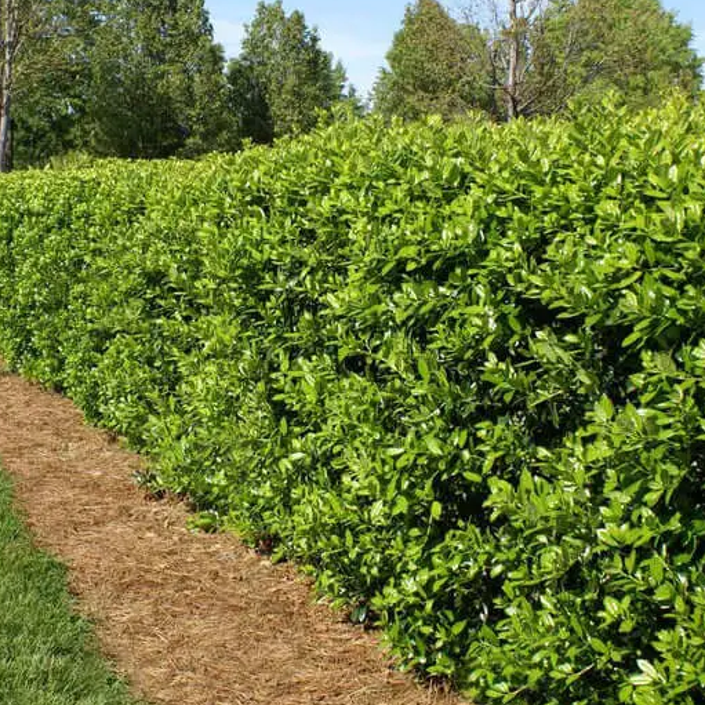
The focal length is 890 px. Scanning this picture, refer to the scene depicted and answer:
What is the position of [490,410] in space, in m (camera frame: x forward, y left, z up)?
(3.41, -0.53, -0.22)

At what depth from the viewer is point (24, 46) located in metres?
22.3

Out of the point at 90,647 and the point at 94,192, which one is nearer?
the point at 90,647

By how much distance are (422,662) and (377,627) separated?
58cm

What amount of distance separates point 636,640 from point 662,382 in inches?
34.1

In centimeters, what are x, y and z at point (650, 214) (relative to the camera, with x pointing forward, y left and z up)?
(272, -91, 42)

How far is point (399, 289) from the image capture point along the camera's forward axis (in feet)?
12.3

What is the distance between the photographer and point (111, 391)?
254 inches

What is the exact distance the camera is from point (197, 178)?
5.46m

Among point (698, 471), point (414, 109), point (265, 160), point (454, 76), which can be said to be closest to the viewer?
point (698, 471)

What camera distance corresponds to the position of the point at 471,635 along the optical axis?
3.53 meters

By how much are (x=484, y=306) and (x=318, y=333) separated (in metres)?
1.19

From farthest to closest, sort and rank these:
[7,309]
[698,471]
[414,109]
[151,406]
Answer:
1. [414,109]
2. [7,309]
3. [151,406]
4. [698,471]

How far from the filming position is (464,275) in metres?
3.35

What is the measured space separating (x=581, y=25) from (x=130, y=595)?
2184 cm

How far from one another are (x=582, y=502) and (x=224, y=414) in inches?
103

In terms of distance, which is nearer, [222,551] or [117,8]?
[222,551]

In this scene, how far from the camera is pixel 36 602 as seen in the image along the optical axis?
4224 millimetres

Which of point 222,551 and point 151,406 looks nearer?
point 222,551

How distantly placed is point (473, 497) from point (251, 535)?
1768 millimetres

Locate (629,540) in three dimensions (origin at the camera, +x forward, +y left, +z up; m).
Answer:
(2.68, -0.83, -0.56)

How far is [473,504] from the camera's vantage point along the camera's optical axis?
360cm

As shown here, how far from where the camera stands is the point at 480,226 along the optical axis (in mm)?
3303
